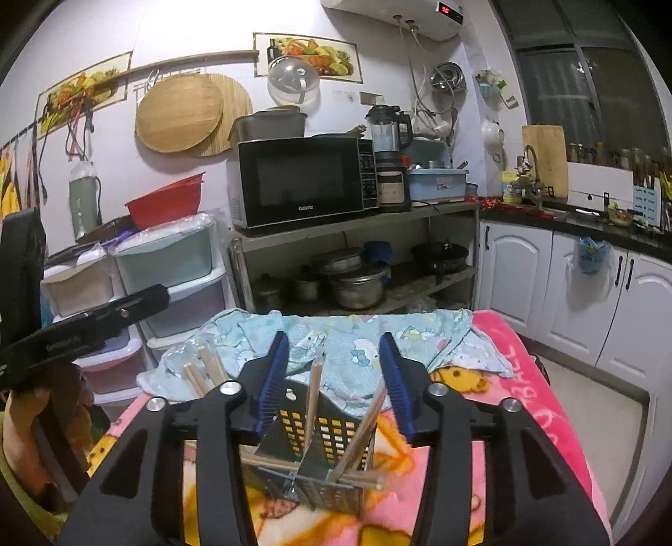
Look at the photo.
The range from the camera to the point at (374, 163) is 0.85 meters.
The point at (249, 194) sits 0.68 meters from the camera.
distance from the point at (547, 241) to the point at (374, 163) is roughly 0.87 meters
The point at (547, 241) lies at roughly 0.87 meters from the camera.
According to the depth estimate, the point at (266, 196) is 0.70 meters from the camera.
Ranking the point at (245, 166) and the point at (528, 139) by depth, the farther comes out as the point at (528, 139).
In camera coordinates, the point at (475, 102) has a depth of 1.16 meters.
